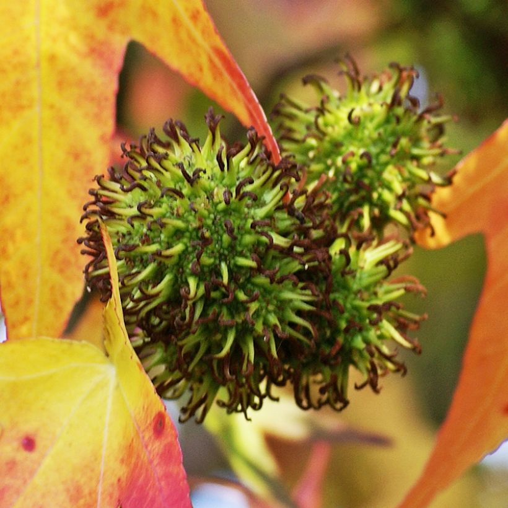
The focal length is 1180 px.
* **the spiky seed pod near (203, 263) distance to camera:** 13 cm
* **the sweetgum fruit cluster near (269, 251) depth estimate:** 14 cm
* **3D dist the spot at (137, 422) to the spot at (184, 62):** 4 cm
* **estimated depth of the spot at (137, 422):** 12 cm
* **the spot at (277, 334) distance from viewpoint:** 14 cm
